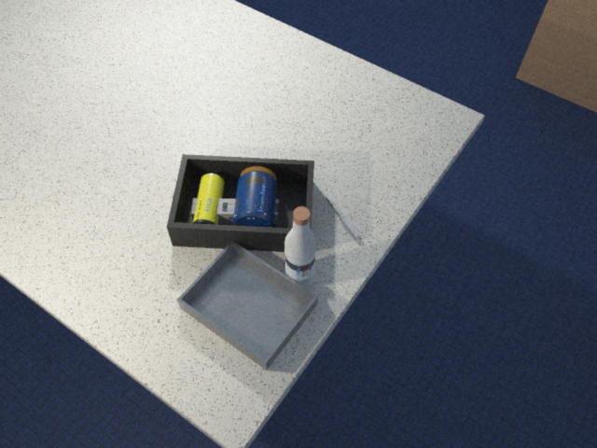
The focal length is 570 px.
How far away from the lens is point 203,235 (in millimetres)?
1212

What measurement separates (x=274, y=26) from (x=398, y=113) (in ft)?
1.576

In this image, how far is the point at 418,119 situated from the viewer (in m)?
1.481

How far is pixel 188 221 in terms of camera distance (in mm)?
1288

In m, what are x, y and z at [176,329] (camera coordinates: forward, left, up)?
(1.146, 0.243, -0.209)

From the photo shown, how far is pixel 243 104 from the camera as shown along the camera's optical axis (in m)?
1.503

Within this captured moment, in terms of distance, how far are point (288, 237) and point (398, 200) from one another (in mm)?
362

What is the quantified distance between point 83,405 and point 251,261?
35.46 inches

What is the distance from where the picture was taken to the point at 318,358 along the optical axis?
1.844 m

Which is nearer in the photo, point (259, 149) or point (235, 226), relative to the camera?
point (235, 226)

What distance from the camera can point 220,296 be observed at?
118.4 centimetres

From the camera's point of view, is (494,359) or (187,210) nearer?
(187,210)

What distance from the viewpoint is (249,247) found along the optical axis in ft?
4.076

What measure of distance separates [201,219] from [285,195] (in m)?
0.215

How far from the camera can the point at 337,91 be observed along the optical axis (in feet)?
5.037

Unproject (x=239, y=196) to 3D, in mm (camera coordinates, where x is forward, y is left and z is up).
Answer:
(1238, 128, 59)

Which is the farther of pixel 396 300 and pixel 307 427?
pixel 396 300

